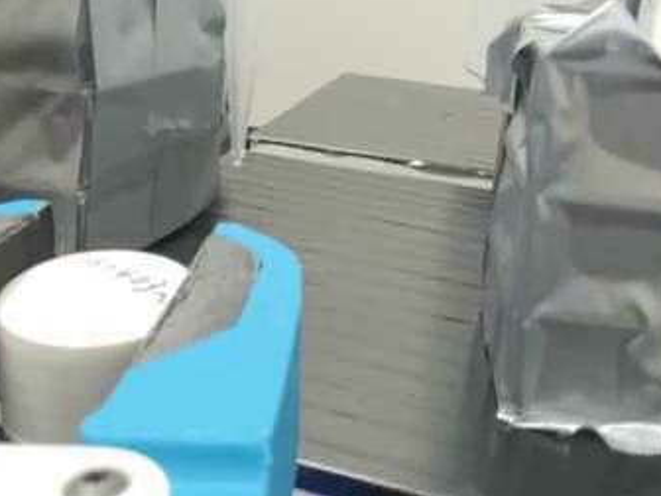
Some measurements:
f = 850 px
Q1. I need to know if the white round cap at (71, 343) is closer than 5.6 centimetres to the camera. True or false?
A1. False.

Q2. Determine whether the spot at (205, 119) or the spot at (569, 142) is closer to the camera.
A2. The spot at (569, 142).

Q3. I'm trying to figure out if the spot at (152, 128) or the spot at (52, 353) is closer to the camera. Which?
A3. The spot at (52, 353).

Q4. Range to the spot at (146, 128)? Round it. Don't use digits.
A4. Thirty-three centimetres.

Q5. Camera-to-spot at (24, 4) range? Round it. Don't use digits.
A5. Twenty-nine centimetres.

Q6. I'd like to know the distance between the spot at (152, 128) and the white round cap at (71, 343). Round it. Don't use digits.
A6. Twenty-three centimetres.

